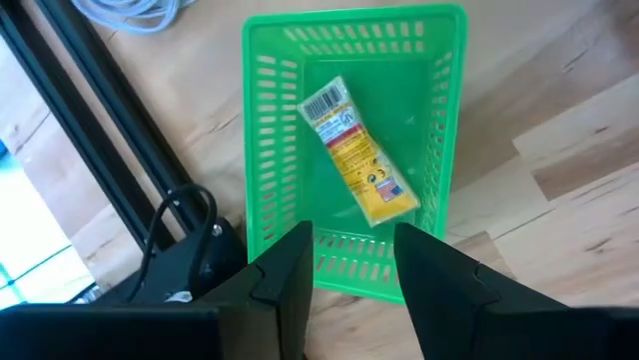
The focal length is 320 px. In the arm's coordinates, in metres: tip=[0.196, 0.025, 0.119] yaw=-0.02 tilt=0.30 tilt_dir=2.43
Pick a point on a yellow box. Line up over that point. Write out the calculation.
Yellow box: pixel (360, 164)
Where the gripper would land: (375, 188)
Gap right in the image: about -0.009 m
Gap up in the image: about 0.015 m
Image right, in the arm's axes = (cos(yaw), sin(yaw)) = (cos(-0.02), sin(-0.02)) = (1.000, -0.020)
Image up, in the arm's axes = (-sin(yaw), cos(yaw)) = (0.020, 1.000)
Move = gap right * image right + gap up * image up = -0.009 * (1.000, -0.020) + 0.015 * (0.020, 1.000) = (-0.009, 0.015) m
Goal = tip + move = (0.196, 0.025) + (-0.009, 0.015) = (0.187, 0.040) m
Length of the move = sqrt((-0.009)^2 + 0.015^2) = 0.017 m
Already lined up (within 0.02 m)? 0.017 < 0.02, so yes
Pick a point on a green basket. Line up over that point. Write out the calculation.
Green basket: pixel (262, 150)
Where the gripper would land: (375, 188)
Gap right in the image: about -0.067 m
Gap up in the image: about 0.024 m
Image right, in the arm's axes = (cos(yaw), sin(yaw)) = (cos(-0.02), sin(-0.02)) = (1.000, -0.020)
Image up, in the arm's axes = (-sin(yaw), cos(yaw)) = (0.020, 1.000)
Move = gap right * image right + gap up * image up = -0.067 * (1.000, -0.020) + 0.024 * (0.020, 1.000) = (-0.067, 0.025) m
Goal = tip + move = (0.196, 0.025) + (-0.067, 0.025) = (0.129, 0.050) m
Length of the move = sqrt((-0.067)^2 + 0.025^2) = 0.072 m
Already lined up (within 0.02 m)? 0.072 >= 0.02, so no
